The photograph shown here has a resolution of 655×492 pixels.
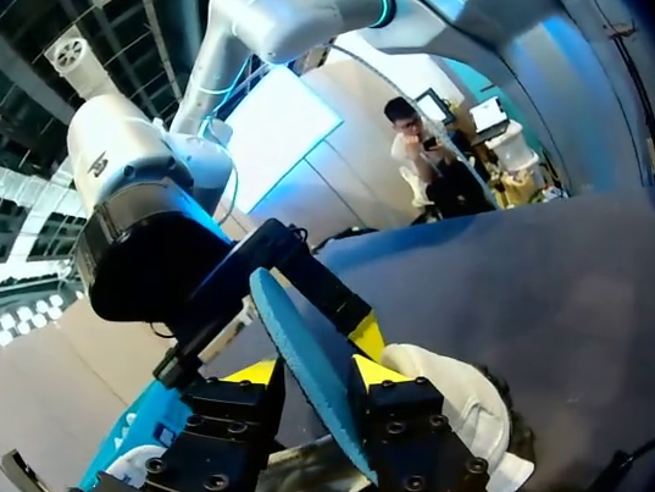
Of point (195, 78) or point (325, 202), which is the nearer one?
point (195, 78)

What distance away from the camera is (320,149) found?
2004 millimetres

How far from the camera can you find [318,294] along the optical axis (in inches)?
5.40

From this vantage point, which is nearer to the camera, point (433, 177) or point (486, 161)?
point (433, 177)

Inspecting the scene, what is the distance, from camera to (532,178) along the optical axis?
1.23 meters

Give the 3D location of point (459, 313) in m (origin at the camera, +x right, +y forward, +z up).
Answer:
(0.143, 0.246, -0.071)

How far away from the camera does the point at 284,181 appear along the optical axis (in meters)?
2.04

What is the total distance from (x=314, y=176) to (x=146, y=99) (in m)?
5.15

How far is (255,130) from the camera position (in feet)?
5.59

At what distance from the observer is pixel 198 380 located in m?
0.14

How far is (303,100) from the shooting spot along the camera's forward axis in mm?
1566

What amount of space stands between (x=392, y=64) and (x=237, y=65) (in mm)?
2569

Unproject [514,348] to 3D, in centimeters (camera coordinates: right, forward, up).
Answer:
(15.5, 15.9, -8.1)

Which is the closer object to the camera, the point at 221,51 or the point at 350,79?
the point at 221,51

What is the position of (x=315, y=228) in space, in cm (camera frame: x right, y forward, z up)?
(-10.1, 214.4, 14.2)

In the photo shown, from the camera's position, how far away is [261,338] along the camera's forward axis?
665mm

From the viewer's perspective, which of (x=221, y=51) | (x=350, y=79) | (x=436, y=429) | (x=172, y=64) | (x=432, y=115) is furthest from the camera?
(x=172, y=64)

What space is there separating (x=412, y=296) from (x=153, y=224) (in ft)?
1.07

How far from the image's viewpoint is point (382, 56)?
7.257 feet

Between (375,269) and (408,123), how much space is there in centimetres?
120.1

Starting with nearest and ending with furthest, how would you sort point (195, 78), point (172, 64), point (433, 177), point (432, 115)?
1. point (195, 78)
2. point (433, 177)
3. point (432, 115)
4. point (172, 64)

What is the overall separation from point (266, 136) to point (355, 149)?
74.8 centimetres

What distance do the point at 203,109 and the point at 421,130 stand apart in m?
1.28
